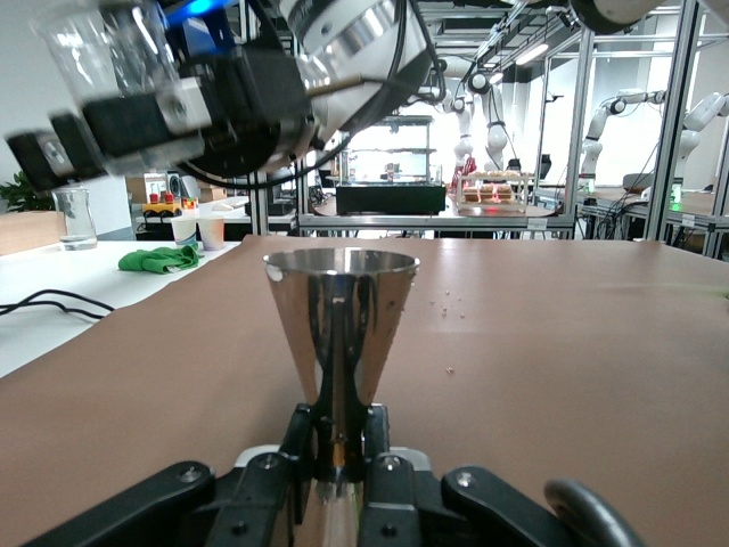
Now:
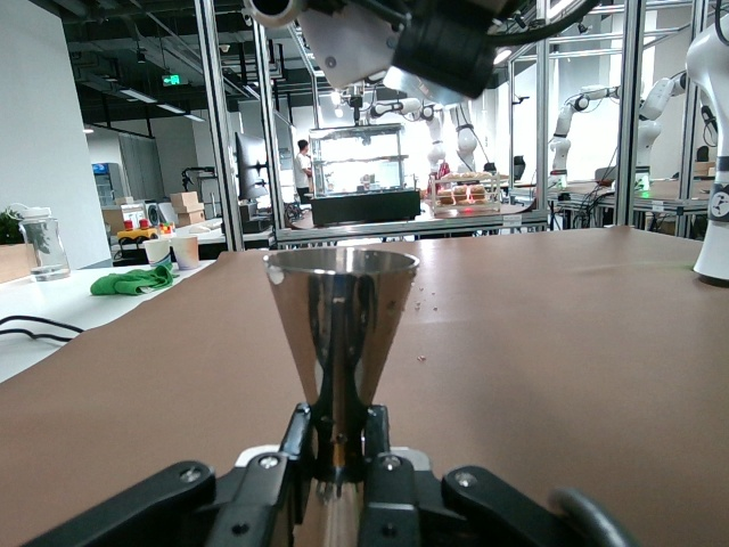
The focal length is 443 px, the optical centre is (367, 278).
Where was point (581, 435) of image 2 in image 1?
[607, 470]
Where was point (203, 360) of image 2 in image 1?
[230, 351]
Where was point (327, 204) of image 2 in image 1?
[351, 193]
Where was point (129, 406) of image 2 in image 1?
[160, 394]
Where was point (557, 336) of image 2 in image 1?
[583, 358]
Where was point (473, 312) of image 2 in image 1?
[497, 324]
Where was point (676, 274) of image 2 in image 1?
[706, 299]
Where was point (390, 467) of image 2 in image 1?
on the gripper
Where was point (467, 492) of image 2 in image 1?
on the gripper
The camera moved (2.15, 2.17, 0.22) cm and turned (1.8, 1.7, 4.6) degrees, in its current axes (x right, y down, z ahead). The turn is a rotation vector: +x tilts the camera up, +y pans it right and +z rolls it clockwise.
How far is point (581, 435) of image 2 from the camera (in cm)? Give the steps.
Match in image 1: (607, 470)
Lens distortion: small
Without the rotation = (607, 470) rotated by (-1.8, -1.7, -4.6) degrees = (608, 464)
Disparity in y = 464 - 435 = 29 px
Pixels from centre = 464 - 278 = 186 px
Depth = (focal length × move down - pixels from centre × move ahead) / disparity = (443 × 2.17 - 186 × 0.22) / 29 = (961.31 - 40.92) / 29 = 920.39 / 29 = 31.7 cm
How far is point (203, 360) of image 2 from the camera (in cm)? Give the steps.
Match in image 1: (230, 351)
Lens distortion: small
Without the rotation = (230, 351) rotated by (-1.8, -1.7, -4.6) degrees = (222, 378)
Disparity in x = 222 - 203 = 19 px
Pixels from centre = 222 - 367 = -145 px
Depth = (focal length × move right - pixels from centre × move ahead) / disparity = (443 × 2.15 - (-145) × 0.22) / 19 = (952.45 - (-31.9)) / 19 = 984.35 / 19 = 51.8 cm
